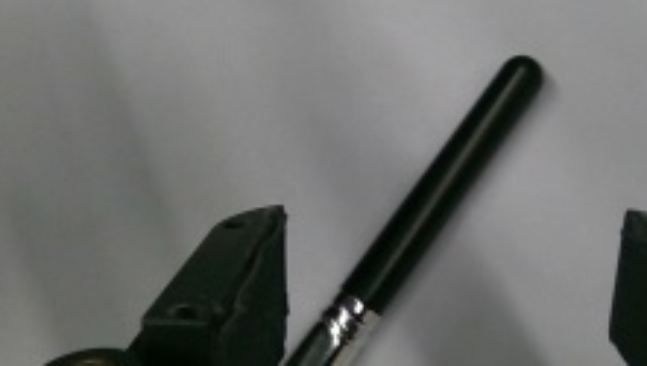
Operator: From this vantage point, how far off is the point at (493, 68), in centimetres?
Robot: 16.7 centimetres, roughly.
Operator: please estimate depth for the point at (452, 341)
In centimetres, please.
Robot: 14.4 centimetres, roughly.
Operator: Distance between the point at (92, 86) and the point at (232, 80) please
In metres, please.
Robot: Roughly 0.046 metres in a straight line.
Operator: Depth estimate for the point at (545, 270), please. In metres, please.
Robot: 0.144 metres, roughly.
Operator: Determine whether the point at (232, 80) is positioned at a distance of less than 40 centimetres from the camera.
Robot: yes
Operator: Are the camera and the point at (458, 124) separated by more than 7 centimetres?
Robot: yes
